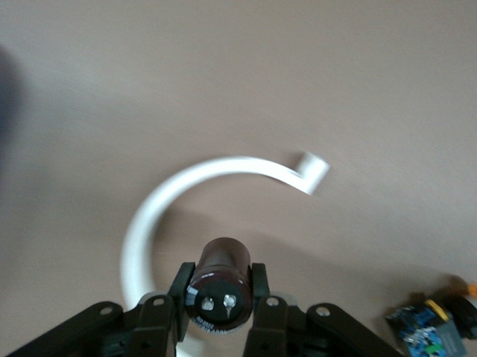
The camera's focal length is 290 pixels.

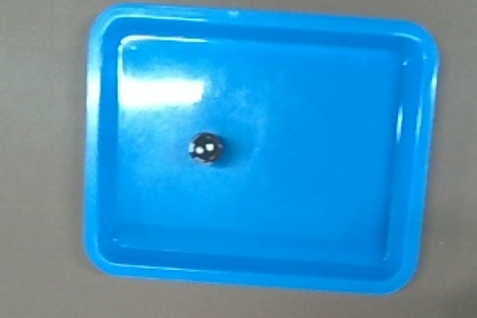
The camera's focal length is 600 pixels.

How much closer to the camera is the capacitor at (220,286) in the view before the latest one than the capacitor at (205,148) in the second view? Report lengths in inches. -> 17.2 inches.
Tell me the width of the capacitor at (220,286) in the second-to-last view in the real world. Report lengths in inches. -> 1.1 inches.
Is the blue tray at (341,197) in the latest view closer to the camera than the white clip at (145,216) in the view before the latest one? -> No.
